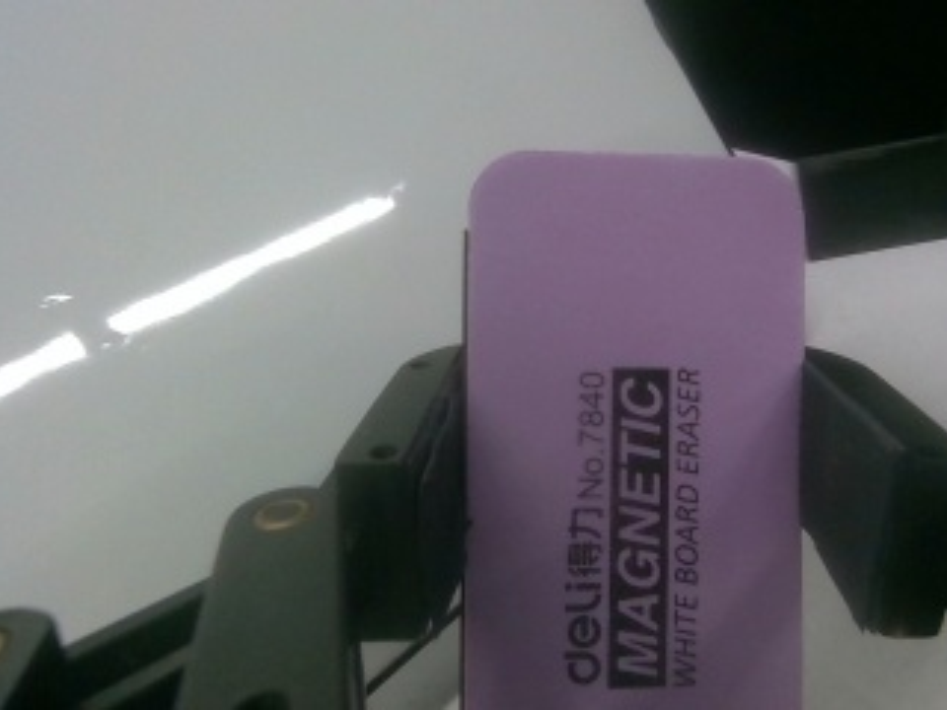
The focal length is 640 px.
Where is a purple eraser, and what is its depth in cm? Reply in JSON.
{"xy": [637, 288], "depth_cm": 8.3}
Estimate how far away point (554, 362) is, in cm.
8.3
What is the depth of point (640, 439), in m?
0.082
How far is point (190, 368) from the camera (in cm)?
16.7
